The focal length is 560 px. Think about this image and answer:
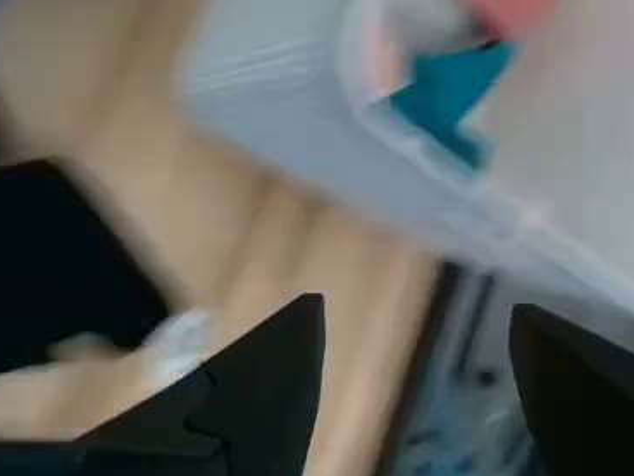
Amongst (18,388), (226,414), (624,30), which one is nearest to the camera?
(226,414)

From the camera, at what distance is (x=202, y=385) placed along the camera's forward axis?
73 millimetres

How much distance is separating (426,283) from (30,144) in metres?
0.324

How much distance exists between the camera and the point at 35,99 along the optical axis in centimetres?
31.4

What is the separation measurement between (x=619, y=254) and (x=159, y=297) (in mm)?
311

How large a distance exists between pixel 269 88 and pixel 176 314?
0.188 metres

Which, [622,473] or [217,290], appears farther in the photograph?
[217,290]

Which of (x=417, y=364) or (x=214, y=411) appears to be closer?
(x=214, y=411)

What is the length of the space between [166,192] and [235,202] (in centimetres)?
4.7

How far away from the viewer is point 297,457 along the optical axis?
9.2cm

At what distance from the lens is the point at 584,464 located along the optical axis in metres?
0.078

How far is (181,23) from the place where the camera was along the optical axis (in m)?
0.351

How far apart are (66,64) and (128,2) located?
0.052 metres

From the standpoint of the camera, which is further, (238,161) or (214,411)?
(238,161)

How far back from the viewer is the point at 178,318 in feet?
1.225

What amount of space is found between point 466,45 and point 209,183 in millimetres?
214

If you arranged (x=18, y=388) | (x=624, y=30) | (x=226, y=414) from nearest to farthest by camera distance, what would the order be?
(x=226, y=414) < (x=18, y=388) < (x=624, y=30)

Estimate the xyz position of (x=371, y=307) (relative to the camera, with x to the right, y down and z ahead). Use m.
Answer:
(0.046, 0.058, 0.463)

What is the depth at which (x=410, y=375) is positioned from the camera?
0.499 meters

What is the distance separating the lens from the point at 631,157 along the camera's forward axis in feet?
1.284

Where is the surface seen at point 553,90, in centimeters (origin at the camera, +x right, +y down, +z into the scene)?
(20.0, -12.4, 45.9)

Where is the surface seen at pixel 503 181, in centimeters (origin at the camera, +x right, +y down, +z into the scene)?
(15.8, -4.7, 46.3)

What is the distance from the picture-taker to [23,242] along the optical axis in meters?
0.291
